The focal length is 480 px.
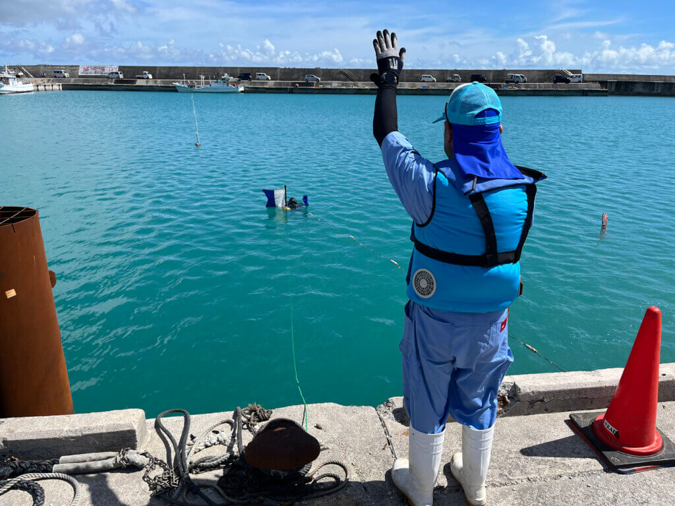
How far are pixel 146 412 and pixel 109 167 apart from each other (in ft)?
56.7

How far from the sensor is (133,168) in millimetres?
20234

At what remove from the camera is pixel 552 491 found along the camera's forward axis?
3.08 m

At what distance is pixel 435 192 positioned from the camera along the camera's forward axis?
231cm

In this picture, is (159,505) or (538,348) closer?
(159,505)

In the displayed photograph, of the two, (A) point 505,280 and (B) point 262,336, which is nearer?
(A) point 505,280

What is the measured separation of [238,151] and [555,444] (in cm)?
2422

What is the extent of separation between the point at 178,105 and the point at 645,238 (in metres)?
53.3

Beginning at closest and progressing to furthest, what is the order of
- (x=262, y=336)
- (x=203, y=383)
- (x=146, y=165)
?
(x=203, y=383)
(x=262, y=336)
(x=146, y=165)

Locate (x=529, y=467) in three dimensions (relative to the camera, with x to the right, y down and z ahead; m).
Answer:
(1.32, 1.48, 3.29)

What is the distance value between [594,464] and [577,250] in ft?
31.2

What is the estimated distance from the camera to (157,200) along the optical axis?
15.7 metres

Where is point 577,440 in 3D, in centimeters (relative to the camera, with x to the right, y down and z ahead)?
(178, 140, 356)

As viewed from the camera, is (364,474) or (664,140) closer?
(364,474)

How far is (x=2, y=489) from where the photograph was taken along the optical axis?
9.74 feet

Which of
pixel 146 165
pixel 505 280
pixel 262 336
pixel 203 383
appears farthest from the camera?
pixel 146 165

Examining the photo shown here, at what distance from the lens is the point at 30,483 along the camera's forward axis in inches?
119

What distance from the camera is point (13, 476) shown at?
3.17 m

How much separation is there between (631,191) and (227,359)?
54.7 feet

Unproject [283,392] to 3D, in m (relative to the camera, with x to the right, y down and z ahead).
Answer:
(-0.75, 1.91, 6.55)

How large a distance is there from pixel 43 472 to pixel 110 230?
1049 cm

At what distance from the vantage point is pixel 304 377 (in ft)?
22.6

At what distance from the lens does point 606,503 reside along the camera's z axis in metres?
2.97
